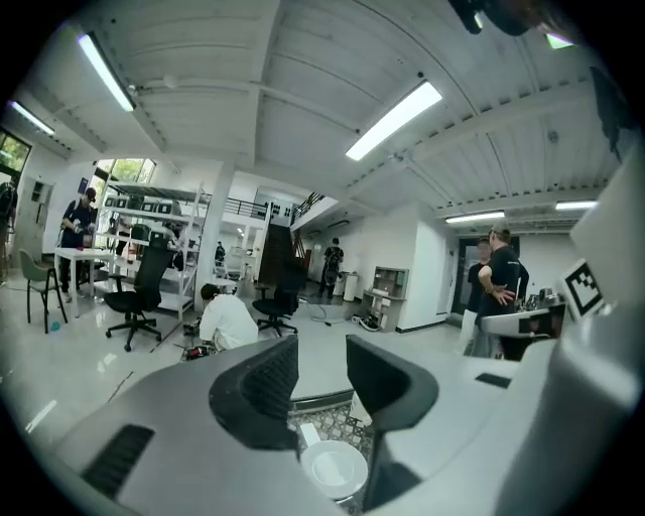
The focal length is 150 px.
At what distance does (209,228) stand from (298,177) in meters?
1.91

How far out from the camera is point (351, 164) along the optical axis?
2.35 meters

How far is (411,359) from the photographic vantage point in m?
1.76

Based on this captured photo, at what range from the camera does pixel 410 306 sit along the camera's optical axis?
282.5 cm

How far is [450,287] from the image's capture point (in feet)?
11.67

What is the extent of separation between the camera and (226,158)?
2.22 meters

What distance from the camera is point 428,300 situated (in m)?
3.08

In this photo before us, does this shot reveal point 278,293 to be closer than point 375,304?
Yes

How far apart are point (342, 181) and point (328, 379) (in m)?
3.33

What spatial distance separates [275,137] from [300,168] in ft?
2.85

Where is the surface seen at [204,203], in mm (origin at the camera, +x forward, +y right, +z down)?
(2149, -1986, -1000)

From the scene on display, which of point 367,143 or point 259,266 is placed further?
point 259,266

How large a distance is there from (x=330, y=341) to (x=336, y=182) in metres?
3.06

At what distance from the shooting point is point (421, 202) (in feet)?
9.53

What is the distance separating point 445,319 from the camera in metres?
3.54

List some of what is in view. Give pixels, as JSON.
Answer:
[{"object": "plate", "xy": [334, 469]}]

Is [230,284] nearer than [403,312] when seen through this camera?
Yes

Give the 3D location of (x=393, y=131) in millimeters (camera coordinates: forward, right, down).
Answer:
(1111, 704, -1245)
